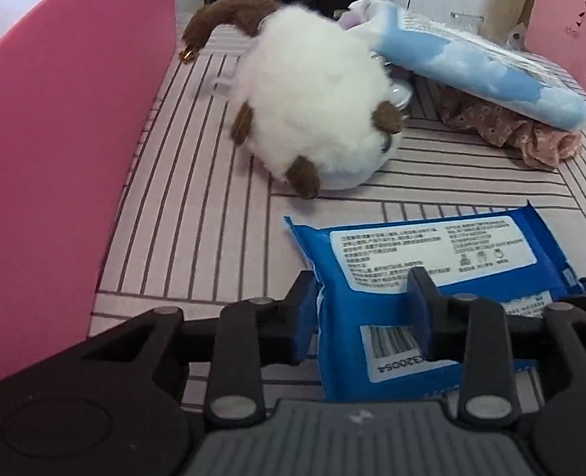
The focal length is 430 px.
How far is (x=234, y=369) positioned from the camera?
0.08 metres

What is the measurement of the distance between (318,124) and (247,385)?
0.12 metres

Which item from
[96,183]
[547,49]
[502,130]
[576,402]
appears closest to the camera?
[576,402]

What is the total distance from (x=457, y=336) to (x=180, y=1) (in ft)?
3.62

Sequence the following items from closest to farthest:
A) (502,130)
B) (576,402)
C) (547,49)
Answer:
(576,402), (502,130), (547,49)

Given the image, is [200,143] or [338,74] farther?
[200,143]

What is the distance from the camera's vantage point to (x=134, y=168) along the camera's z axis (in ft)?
0.70

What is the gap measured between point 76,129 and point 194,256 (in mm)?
74

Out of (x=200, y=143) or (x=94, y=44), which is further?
(x=200, y=143)

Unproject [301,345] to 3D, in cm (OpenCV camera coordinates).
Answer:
(0.2, 2.9, 11.5)

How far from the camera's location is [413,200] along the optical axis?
216 mm

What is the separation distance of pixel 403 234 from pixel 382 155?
3.8cm

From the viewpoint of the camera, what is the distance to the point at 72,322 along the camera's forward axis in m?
0.14

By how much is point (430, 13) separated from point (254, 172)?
104.8 centimetres

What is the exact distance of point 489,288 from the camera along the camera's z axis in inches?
6.52

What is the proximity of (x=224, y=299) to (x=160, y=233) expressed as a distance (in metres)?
0.04

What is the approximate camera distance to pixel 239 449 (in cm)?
5.5

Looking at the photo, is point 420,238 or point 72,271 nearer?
point 72,271

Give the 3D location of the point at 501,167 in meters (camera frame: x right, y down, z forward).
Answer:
(0.125, -0.041, 0.238)

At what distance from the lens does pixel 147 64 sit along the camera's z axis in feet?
0.73

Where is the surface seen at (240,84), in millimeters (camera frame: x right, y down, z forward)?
(-25, -68, 185)

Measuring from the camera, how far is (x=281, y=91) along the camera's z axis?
0.17m

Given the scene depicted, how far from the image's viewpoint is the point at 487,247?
0.18 metres
